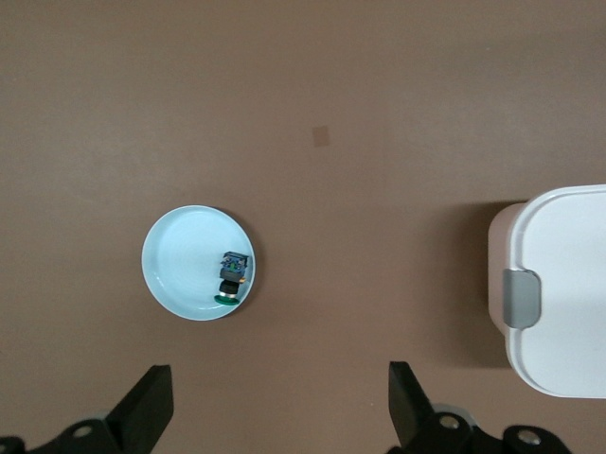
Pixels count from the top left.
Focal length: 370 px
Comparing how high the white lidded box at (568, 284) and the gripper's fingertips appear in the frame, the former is higher.
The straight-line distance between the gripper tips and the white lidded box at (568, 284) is 369 mm.
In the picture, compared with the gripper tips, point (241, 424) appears lower.
